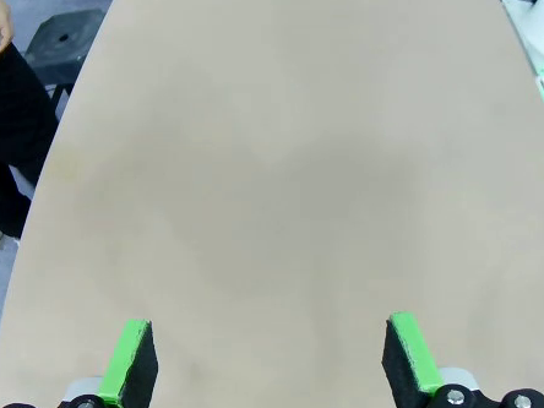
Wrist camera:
the surface at (309,218) distance from viewpoint - 16.4 inches
the surface at (134,129) depth - 18.6 inches
sensor-to-surface at (288,404) distance - 13.3 inches
